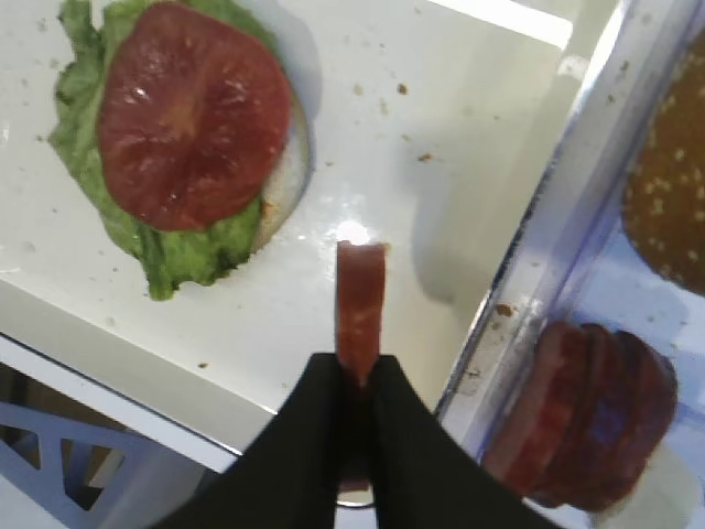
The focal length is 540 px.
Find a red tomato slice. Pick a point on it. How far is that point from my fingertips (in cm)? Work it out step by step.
Where the fingertips would meet: pixel (354, 396), depth: about 11.9 cm
Red tomato slice: pixel (194, 120), depth: about 19.2 cm
Ahead = object depth - fingertip depth = 19.2 - 11.9 = 7.3 cm
Right of the fingertips: about -5.7 cm
Down from the fingertips: about -7.8 cm
Straight-line distance = sqrt(ahead^2 + right^2 + down^2) = sqrt(7.3^2 + (-5.7)^2 + (-7.8)^2) = 12.1 cm
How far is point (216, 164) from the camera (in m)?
0.201
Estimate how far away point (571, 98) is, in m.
0.190
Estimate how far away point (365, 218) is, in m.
0.219
